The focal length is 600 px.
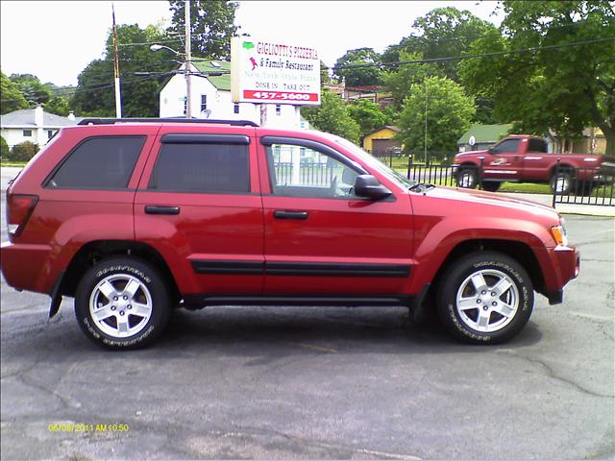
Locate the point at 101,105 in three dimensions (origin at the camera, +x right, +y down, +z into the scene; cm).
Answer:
(-742, -452, 2153)

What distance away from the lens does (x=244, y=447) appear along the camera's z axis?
11.2 feet

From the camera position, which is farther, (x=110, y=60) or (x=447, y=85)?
(x=447, y=85)

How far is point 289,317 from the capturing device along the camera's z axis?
19.6ft

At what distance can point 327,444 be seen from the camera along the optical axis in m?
3.44

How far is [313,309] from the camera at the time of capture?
20.6 feet

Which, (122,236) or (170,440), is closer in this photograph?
(170,440)

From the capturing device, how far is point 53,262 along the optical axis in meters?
4.80

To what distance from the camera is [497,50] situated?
2958 centimetres

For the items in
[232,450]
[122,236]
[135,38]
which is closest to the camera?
[232,450]

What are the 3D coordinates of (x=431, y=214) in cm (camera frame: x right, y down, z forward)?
(103, -13, 495)

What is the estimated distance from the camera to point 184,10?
11.7 m

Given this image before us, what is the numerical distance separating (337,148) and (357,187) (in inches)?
19.6

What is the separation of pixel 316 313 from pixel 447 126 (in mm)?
54011

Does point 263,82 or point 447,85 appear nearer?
point 263,82

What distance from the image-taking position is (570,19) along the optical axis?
27.3m

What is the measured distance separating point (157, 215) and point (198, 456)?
2.15 meters

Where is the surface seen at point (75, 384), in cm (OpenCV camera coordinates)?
(-164, 109, 422)

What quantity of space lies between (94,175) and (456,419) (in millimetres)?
3373

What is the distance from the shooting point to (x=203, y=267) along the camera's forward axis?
4.89m

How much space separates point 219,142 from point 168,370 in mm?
1888

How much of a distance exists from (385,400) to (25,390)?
240 cm

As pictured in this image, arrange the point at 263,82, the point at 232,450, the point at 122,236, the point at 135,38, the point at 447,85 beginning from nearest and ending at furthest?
the point at 232,450 → the point at 122,236 → the point at 135,38 → the point at 263,82 → the point at 447,85
